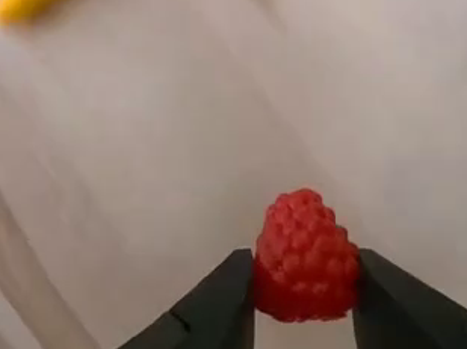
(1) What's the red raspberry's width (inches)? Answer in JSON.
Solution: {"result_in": 0.8}
